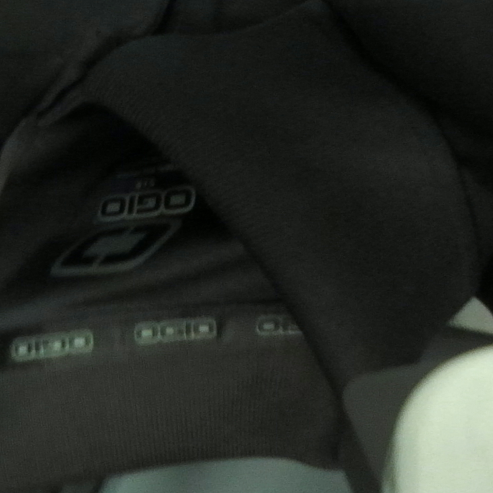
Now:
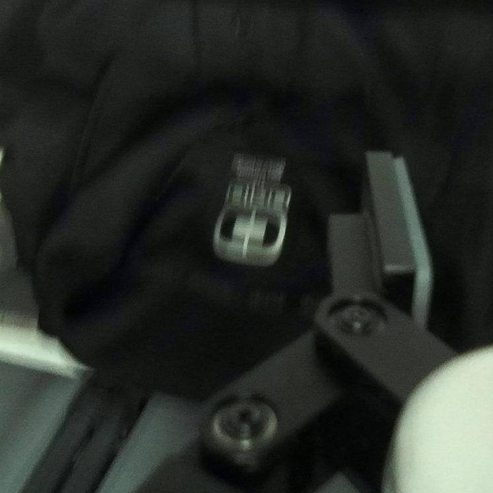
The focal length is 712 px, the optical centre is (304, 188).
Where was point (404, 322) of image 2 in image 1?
on the gripper
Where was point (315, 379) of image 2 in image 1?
on the gripper
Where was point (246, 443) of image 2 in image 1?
on the gripper
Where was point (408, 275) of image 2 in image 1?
on the gripper
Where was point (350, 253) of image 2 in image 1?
on the gripper
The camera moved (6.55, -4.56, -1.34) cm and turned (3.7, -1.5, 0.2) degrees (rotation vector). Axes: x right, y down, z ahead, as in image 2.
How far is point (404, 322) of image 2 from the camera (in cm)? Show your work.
Match in image 1: it moves with the camera, so can't triangulate
Estimated depth ≈ 10.0 cm
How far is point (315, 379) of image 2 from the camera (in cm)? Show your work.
Match in image 1: it moves with the camera, so can't triangulate
Estimated depth ≈ 9.8 cm
